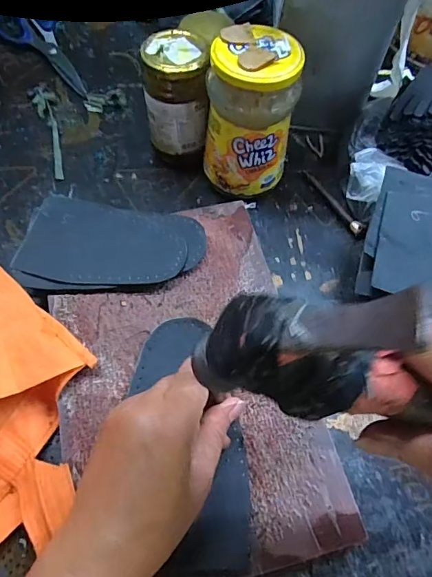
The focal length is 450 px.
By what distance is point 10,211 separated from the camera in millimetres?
433

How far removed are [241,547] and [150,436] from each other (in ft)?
0.35

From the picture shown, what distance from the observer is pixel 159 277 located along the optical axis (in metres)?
0.37

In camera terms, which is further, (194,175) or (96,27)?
(96,27)

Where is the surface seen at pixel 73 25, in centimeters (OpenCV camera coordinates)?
(-18.3, -33.7, 57.9)

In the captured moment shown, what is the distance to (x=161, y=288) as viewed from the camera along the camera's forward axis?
37.5 cm

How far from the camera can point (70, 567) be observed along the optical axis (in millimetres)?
221

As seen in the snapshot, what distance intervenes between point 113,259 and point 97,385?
0.345ft

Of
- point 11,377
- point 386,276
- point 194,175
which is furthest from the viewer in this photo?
point 194,175

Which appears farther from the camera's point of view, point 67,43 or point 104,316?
point 67,43

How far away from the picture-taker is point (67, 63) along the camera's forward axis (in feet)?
1.74

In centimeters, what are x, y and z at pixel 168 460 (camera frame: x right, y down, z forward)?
(-2.5, 9.0, 23.5)

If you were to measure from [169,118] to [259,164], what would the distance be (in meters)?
0.09

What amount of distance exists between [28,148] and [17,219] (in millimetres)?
92

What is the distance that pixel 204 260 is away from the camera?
38.6cm

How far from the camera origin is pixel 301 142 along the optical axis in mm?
496

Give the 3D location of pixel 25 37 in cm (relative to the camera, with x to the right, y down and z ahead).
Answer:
(-23.2, -30.5, 54.9)

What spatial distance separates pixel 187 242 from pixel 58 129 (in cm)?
22.5

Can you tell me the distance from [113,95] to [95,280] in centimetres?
26.1

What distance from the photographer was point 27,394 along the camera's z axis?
0.33 meters

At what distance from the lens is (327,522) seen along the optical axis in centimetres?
28.9

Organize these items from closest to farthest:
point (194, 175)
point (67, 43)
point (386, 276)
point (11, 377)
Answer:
1. point (11, 377)
2. point (386, 276)
3. point (194, 175)
4. point (67, 43)

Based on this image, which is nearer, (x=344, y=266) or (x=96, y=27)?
(x=344, y=266)
